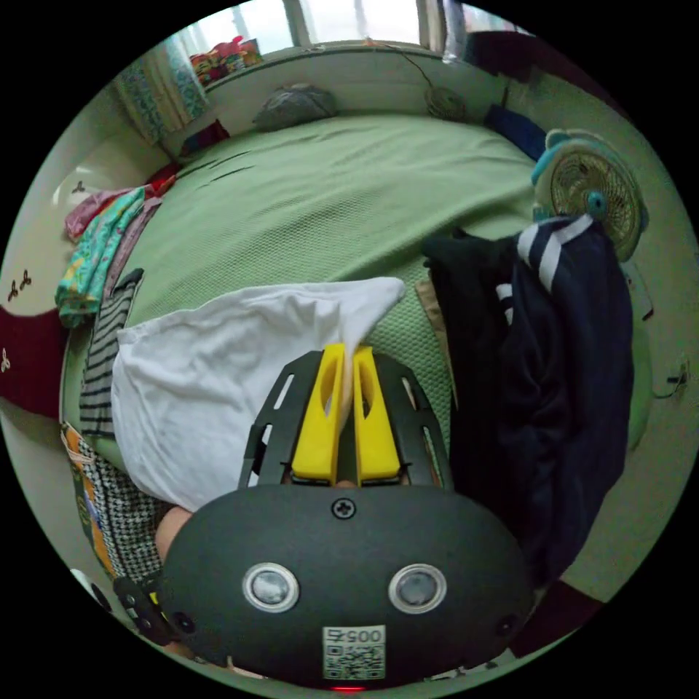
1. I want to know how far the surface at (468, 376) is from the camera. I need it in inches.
About 6.0 inches from the camera.
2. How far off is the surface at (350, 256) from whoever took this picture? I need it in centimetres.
Maybe 28.3 centimetres.
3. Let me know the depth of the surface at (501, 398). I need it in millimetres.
Roughly 112 millimetres.
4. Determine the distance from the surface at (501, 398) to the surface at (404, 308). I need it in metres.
Somewhere around 0.168 metres.
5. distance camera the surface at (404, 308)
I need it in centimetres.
Depth: 25.2 centimetres.
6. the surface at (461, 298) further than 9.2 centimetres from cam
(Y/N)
Y.
